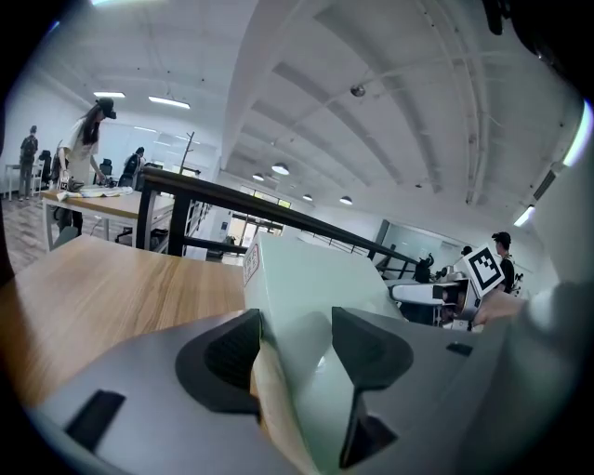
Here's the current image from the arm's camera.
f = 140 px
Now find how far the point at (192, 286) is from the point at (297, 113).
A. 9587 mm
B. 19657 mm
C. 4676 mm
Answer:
C.
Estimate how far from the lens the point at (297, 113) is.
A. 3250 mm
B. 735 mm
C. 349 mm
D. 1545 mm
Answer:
A.
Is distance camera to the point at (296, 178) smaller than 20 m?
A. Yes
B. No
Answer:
A.
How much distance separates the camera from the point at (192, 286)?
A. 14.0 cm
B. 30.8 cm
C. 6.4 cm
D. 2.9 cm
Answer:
B.
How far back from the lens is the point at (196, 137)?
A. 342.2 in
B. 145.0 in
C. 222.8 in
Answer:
B.
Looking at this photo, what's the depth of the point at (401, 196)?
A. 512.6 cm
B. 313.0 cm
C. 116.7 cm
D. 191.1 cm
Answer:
A.
